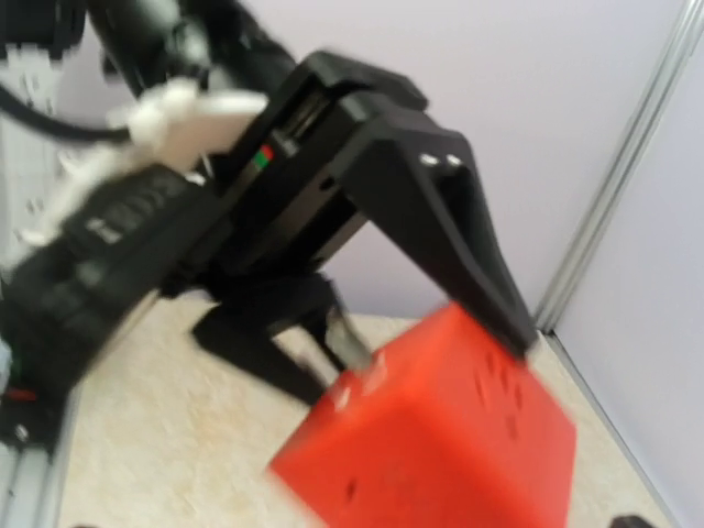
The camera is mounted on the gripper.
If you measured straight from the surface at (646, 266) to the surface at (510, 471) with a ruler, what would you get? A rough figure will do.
Approximately 776 millimetres.
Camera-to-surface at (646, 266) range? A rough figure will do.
It's about 780 millimetres away.
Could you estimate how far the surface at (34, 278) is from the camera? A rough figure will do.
Its depth is about 94 millimetres.
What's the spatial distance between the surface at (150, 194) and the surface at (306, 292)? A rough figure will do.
approx 93 millimetres
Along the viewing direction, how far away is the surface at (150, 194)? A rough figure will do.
Maybe 116 millimetres.
